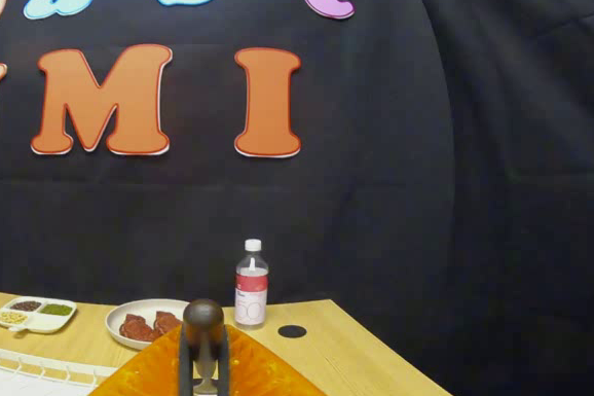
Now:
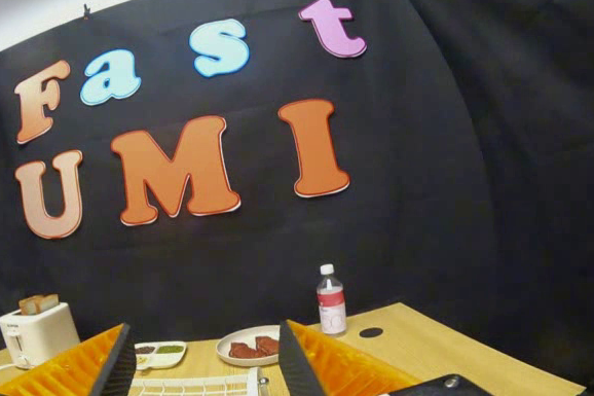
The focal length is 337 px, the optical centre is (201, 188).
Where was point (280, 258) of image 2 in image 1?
[202, 221]
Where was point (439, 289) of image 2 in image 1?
[375, 288]
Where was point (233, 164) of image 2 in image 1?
[170, 101]
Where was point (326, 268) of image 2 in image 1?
[252, 244]
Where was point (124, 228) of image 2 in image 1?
[34, 157]
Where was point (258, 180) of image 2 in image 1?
[194, 125]
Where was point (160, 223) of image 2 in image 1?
[74, 156]
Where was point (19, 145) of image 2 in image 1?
out of view
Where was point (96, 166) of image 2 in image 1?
[18, 83]
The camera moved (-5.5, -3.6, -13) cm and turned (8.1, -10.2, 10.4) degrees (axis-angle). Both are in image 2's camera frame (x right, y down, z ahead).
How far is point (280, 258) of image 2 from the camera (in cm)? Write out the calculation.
In image 1: (202, 221)
Lens distortion: too large to triangulate
Depth by eye ≈ 83.0 cm
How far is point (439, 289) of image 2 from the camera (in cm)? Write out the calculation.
In image 1: (375, 288)
Lens distortion: too large to triangulate
Depth by eye ≈ 72.0 cm
